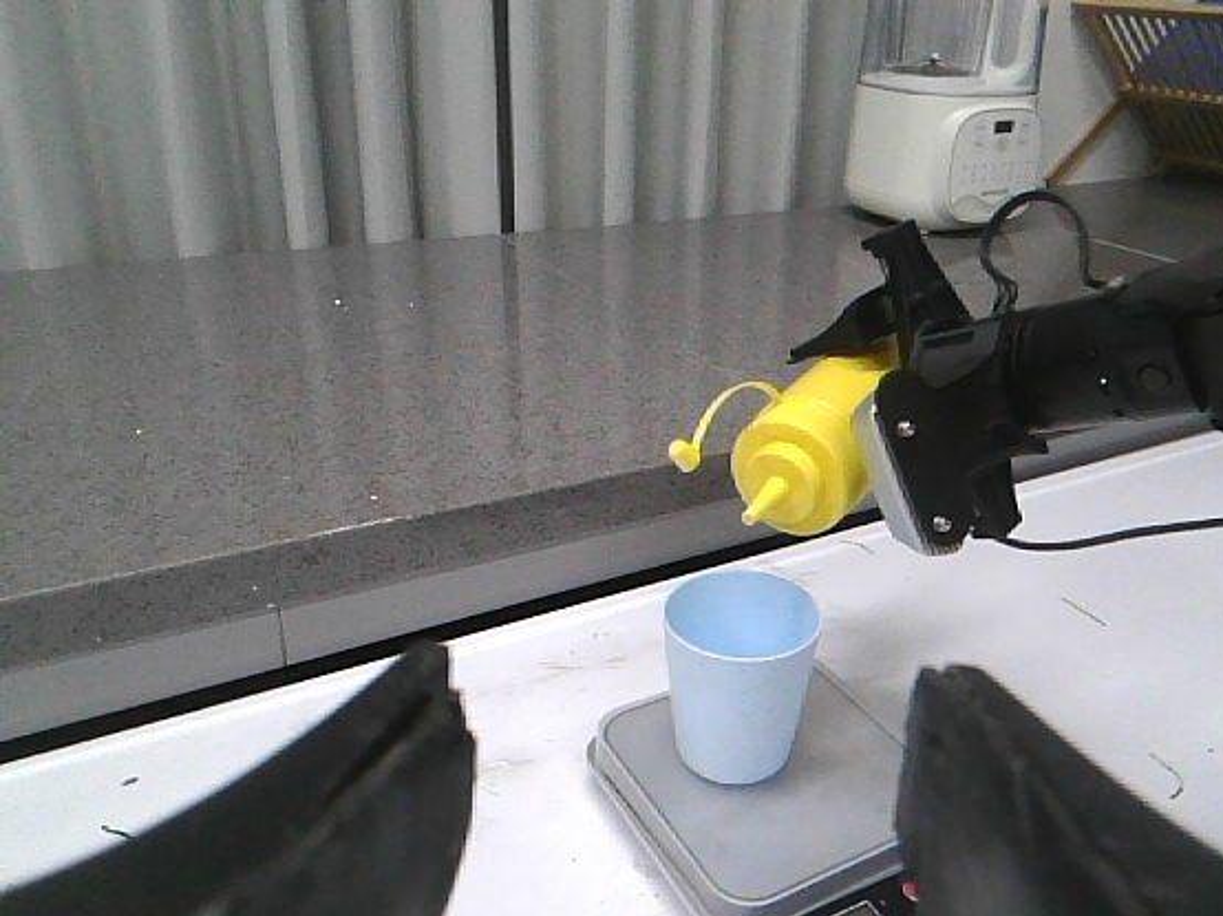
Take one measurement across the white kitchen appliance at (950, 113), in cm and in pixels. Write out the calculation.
Real size ≈ 22.0 cm
Opposite edges: (854, 111), (1037, 116)
Apparent size = √((1037 - 854)² + (116 - 111)²) = 183 px
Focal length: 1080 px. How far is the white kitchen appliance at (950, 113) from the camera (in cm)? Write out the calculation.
Depth = focal length × real size / apparent size = 1080 × 22.0 / 183 = 129.8 cm
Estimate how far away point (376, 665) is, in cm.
66.4
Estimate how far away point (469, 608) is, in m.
0.69
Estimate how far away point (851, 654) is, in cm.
69.4
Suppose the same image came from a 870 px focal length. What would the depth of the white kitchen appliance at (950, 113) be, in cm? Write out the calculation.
Depth = focal length × real size / apparent size = 870 × 22.0 / 183 = 104.6 cm
